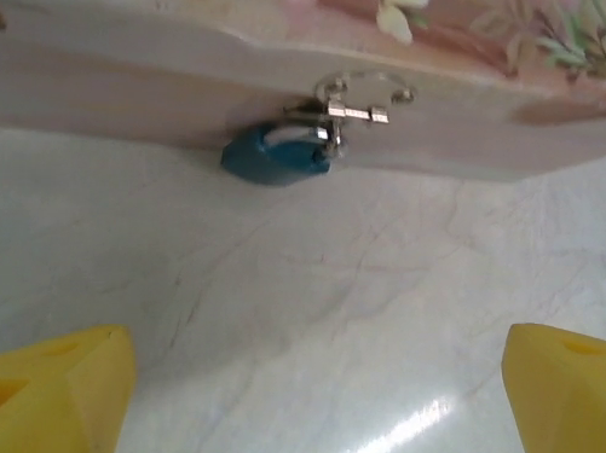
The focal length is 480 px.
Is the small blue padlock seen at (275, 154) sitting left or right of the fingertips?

left

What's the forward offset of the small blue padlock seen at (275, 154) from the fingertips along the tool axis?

The small blue padlock seen at (275, 154) is 0.050 meters ahead.

